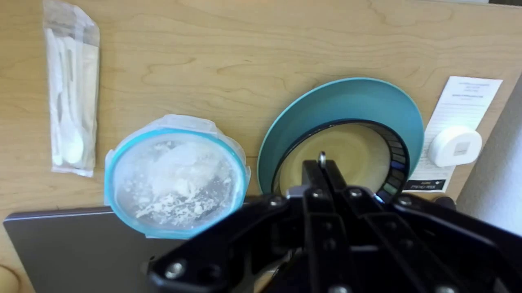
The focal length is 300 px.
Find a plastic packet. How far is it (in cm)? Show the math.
Position in the image: (71, 31)
Opposite edges: (48, 88), (97, 88)
Apparent size = 97 - 48 = 49 px
Physical size ≈ 5.4 cm
Depth = focal length × physical size / apparent size = 300 × 5.4 / 49 = 33.1 cm
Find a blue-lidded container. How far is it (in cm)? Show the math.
Position in the image: (178, 170)
Opposite edges: (116, 214), (233, 140)
Apparent size = √((233 - 116)² + (214 - 140)²) = 138 px
Physical size ≈ 16.3 cm
Depth = focal length × physical size / apparent size = 300 × 16.3 / 138 = 35.4 cm
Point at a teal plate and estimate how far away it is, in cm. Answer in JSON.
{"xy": [356, 98], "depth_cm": 43.1}
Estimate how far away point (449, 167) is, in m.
0.534
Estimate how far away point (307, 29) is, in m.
0.375
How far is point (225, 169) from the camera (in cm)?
36.5
